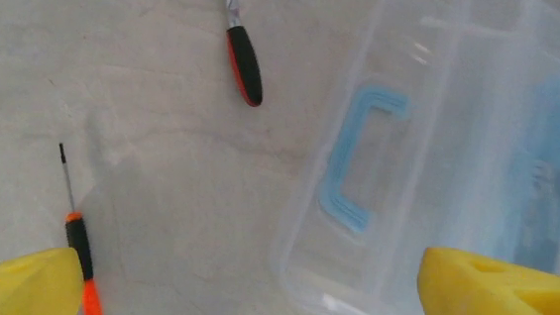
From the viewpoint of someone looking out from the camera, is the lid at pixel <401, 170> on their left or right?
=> Right.
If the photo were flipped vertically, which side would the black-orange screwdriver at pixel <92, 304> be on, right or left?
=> Left.
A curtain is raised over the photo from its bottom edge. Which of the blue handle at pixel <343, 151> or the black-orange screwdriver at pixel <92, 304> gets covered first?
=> The black-orange screwdriver.
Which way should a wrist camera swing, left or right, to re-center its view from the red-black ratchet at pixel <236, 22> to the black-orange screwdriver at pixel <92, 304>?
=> Left.
